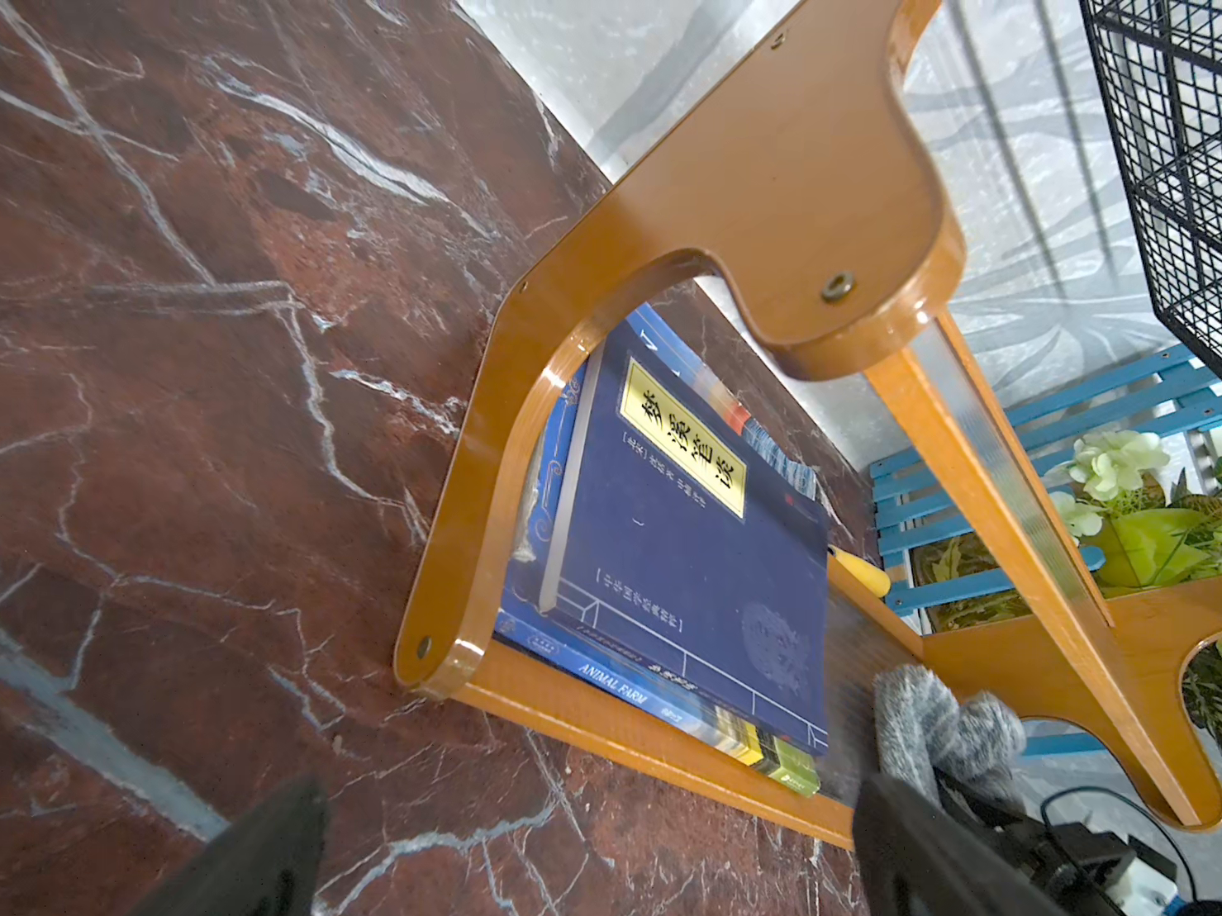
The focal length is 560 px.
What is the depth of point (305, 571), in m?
0.171
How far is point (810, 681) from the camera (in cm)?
28.3
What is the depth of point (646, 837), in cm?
23.2
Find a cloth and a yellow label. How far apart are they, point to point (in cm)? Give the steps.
Cloth: pixel (969, 741), depth: about 40.3 cm
Yellow label: pixel (650, 407), depth: about 24.7 cm
Difference across the image: about 32.2 cm
Depth difference = 40.3 - 24.7 = 15.6 cm
Distance = sqrt(difference across the image^2 + depth difference^2) = sqrt(32.2^2 + 15.6^2) = 35.8 cm
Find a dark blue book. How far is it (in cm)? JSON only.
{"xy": [683, 572], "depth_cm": 23.1}
